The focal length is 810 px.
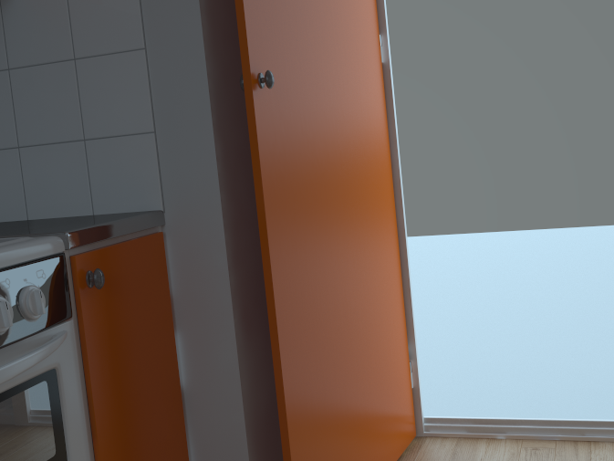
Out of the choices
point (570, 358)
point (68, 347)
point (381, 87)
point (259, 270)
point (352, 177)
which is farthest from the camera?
point (570, 358)

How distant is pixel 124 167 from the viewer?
1850 millimetres

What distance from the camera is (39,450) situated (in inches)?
55.2

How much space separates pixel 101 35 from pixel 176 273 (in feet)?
1.86

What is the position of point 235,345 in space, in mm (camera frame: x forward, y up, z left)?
(1823, -257, 160)

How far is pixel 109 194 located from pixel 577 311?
24.9ft

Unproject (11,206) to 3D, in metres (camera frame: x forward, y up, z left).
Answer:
(1.97, 0.06, 0.72)

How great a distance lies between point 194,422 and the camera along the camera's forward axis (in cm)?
188

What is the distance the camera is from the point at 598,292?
9.42 meters

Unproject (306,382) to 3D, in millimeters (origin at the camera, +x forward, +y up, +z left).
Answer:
(1887, -351, 2)

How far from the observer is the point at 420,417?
8.65 feet

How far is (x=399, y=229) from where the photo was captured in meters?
2.57

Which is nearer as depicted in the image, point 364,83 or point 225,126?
point 225,126

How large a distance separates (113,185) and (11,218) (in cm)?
30

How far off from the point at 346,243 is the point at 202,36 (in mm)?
693

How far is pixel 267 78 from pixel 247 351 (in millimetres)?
627

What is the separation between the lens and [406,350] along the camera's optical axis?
2572 mm

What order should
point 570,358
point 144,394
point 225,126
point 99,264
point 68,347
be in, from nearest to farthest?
point 68,347, point 99,264, point 144,394, point 225,126, point 570,358

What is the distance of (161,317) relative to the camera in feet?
5.91

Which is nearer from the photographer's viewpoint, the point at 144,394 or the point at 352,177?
the point at 144,394

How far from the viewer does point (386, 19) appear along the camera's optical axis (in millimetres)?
2503

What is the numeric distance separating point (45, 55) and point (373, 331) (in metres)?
1.15

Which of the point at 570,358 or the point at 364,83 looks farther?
the point at 570,358
